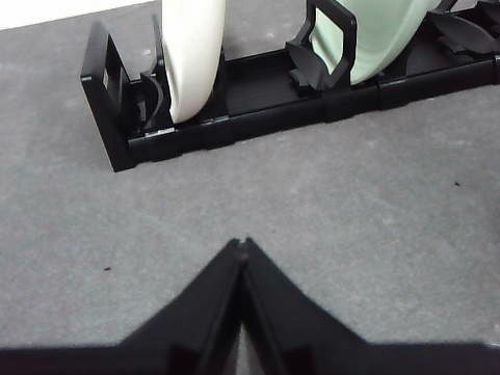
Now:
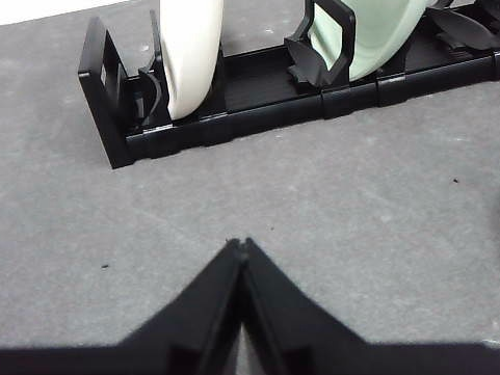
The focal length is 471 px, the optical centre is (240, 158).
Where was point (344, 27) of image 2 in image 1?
[345, 31]
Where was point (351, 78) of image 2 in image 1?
[353, 82]
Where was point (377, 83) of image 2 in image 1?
[379, 87]
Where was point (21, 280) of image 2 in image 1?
[23, 283]
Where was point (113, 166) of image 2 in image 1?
[115, 169]
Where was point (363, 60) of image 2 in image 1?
[364, 64]
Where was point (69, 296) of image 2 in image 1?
[71, 299]
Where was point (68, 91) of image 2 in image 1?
[70, 95]
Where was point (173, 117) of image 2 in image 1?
[174, 121]
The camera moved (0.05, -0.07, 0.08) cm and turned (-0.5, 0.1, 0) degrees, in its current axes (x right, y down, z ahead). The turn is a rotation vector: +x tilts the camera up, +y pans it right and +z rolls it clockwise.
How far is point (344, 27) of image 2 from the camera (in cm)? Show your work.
Same point in image 1: (345, 31)
Lens distortion: small
Corrected for the turn = (345, 31) rotated by (0.5, -0.1, 0) degrees = (344, 27)
Shift in x = 344 - 344 = 0 px, too small to triangulate
Depth by eye ≈ 35.0 cm
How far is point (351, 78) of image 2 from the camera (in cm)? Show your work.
Same point in image 1: (353, 82)
Lens distortion: small
Corrected for the turn = (353, 82) rotated by (0.5, -0.1, 0) degrees = (352, 78)
Shift in x = 352 - 351 = 1 px, too small to triangulate
Depth by eye ≈ 36.0 cm
